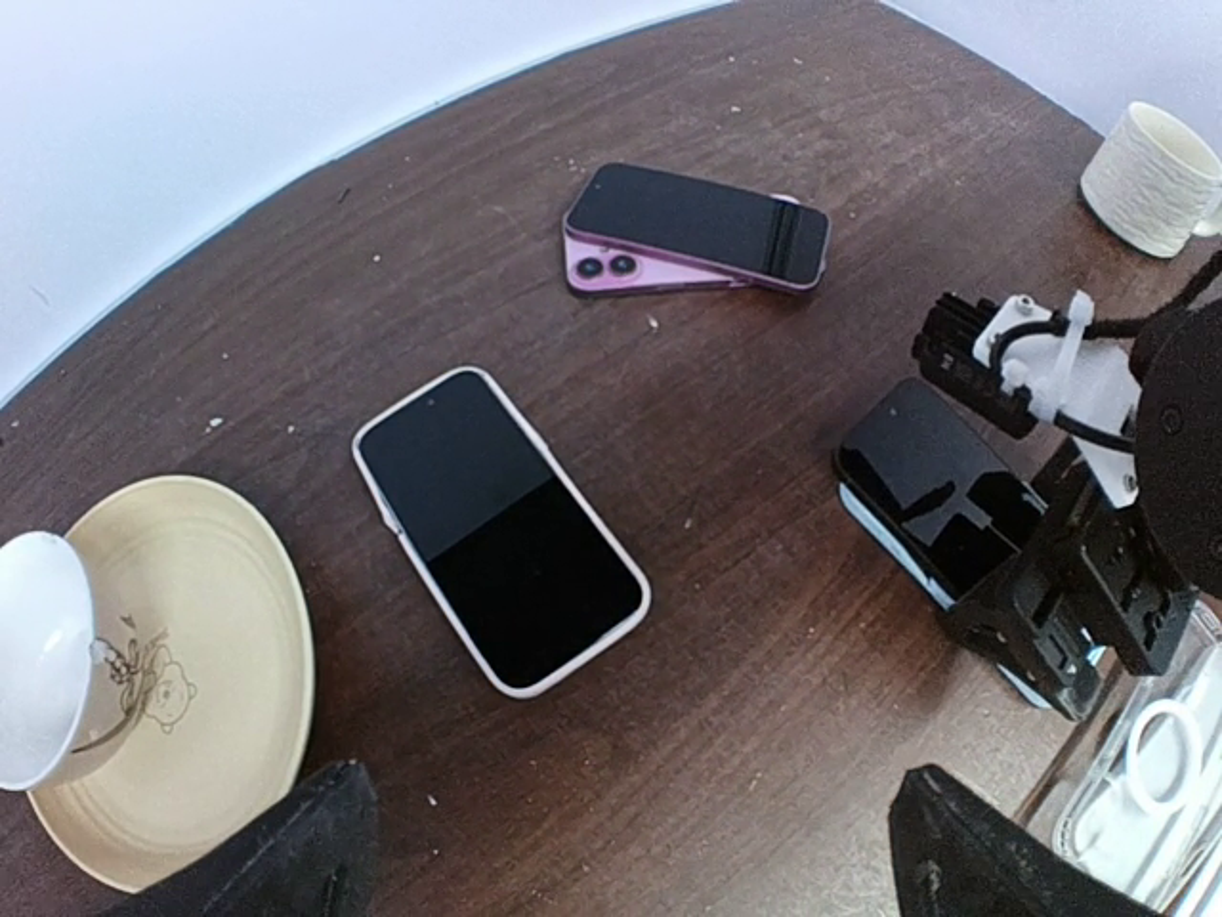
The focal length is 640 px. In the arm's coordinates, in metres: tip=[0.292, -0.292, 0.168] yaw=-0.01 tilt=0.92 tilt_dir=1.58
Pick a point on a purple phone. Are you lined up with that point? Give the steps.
Purple phone: pixel (760, 239)
Spot straight below the gripper: (643, 803)
Offset right in the image ≈ 0.067 m
Offset up in the image ≈ 0.281 m
Image right, in the arm's axes = (cos(yaw), sin(yaw)) = (cos(-0.01), sin(-0.01)) = (1.000, -0.010)
Image up, in the arm's axes = (-sin(yaw), cos(yaw)) = (0.010, 1.000)
Move = offset right × image right + offset up × image up = 0.067 × (1.000, -0.010) + 0.281 × (0.010, 1.000) = (0.070, 0.280) m
Target = tip + move = (0.292, -0.292) + (0.070, 0.280) = (0.362, -0.012) m
Distance to move = √(0.070² + 0.280²) = 0.289 m
Lined up (within 0.02 m)? 0.289 ≥ 0.02, so no
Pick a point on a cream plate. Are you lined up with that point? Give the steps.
Cream plate: pixel (176, 549)
Spot straight below the gripper: (643, 803)
Offset right in the image ≈ -0.235 m
Offset up in the image ≈ 0.098 m
Image right, in the arm's axes = (cos(yaw), sin(yaw)) = (cos(-0.01), sin(-0.01)) = (1.000, -0.010)
Image up, in the arm's axes = (-sin(yaw), cos(yaw)) = (0.010, 1.000)
Move = offset right × image right + offset up × image up = -0.235 × (1.000, -0.010) + 0.098 × (0.010, 1.000) = (-0.234, 0.100) m
Target = tip + move = (0.292, -0.292) + (-0.234, 0.100) = (0.058, -0.192) m
Distance to move = √((-0.234)² + 0.100²) = 0.254 m
Lined up (within 0.02 m)? 0.254 ≥ 0.02, so no
